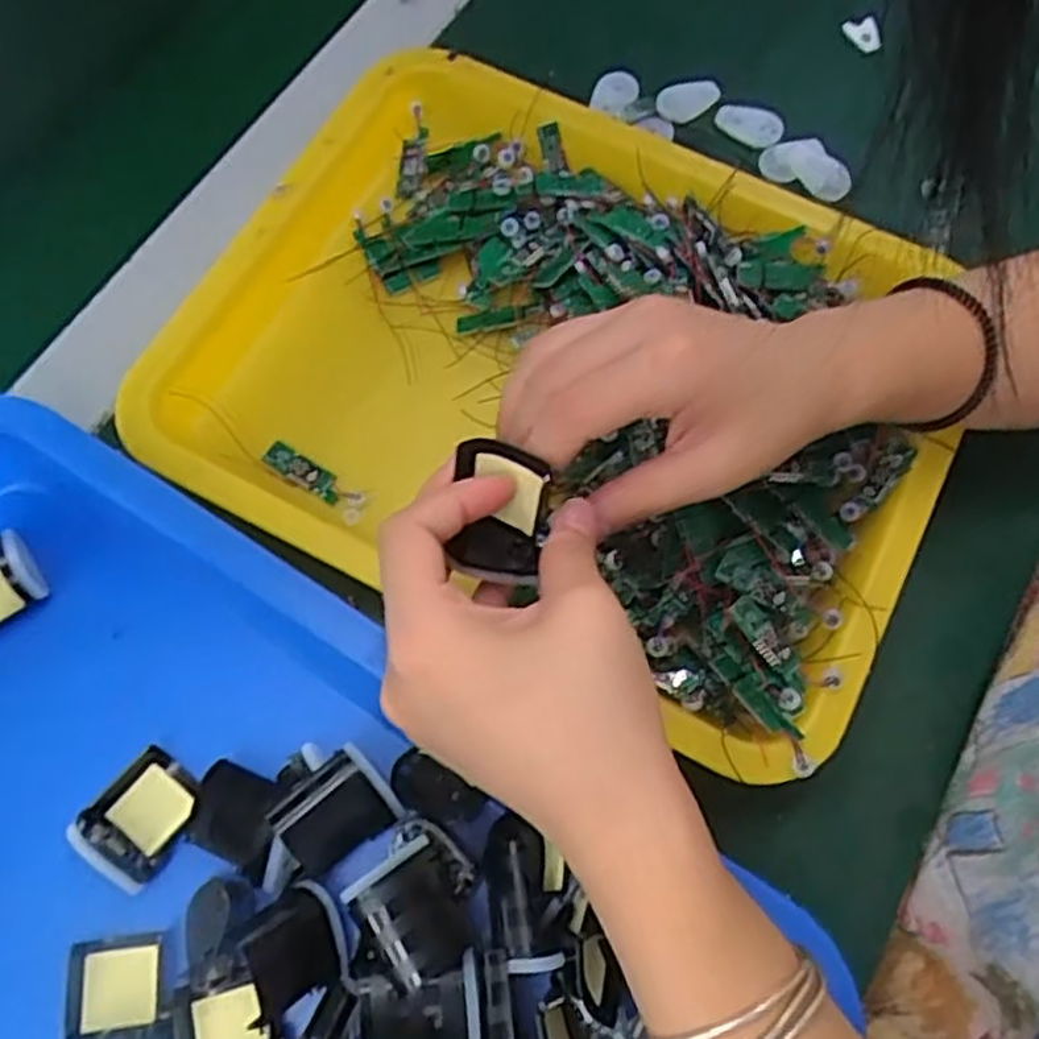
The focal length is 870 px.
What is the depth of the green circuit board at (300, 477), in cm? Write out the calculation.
Edges: (266, 450), (340, 497)
Physical size ≈ 4.0 cm
Size in the image = √((340 - 266)² + (497 - 450)²) = 88 px
Depth = focal length × physical size / size in the image = 870 × 4.0 / 88 = 39.5 cm
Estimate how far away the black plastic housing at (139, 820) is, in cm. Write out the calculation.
Edges: (93, 869), (190, 774)
Physical size ≈ 5.2 cm
Size in the image = √((190 - 93)² + (869 - 774)²) = 136 px
Depth = focal length × physical size / size in the image = 870 × 5.2 / 136 = 33.3 cm
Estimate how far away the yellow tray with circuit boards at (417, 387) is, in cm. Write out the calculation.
Edges: (246, 222), (915, 557)
Physical size ≈ 34.9 cm
Size in the image = √((915 - 246)² + (557 - 222)²) = 748 px
Depth = focal length × physical size / size in the image = 870 × 34.9 / 748 = 40.6 cm
